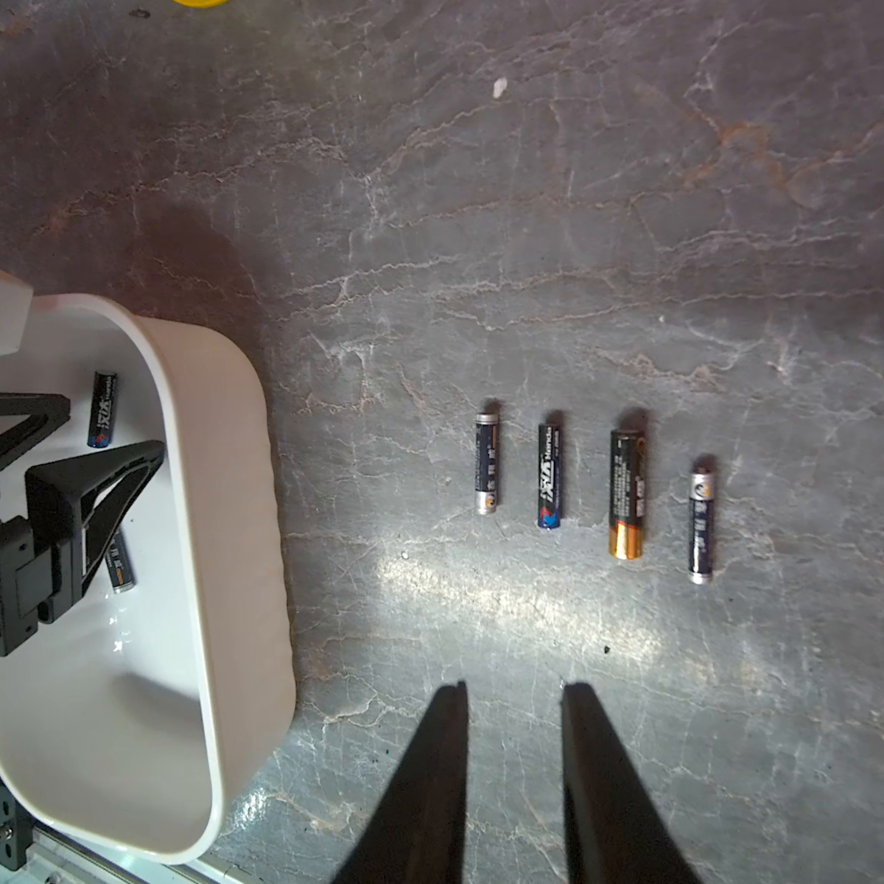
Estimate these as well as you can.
If the gripper moves 2 inches in the direction it points, is it still short of the black battery seen at (547,437), or not? Return a boolean.
Answer: true
What direction, left or right, puts the gripper in line with the black battery seen at (547,437)?
Answer: right
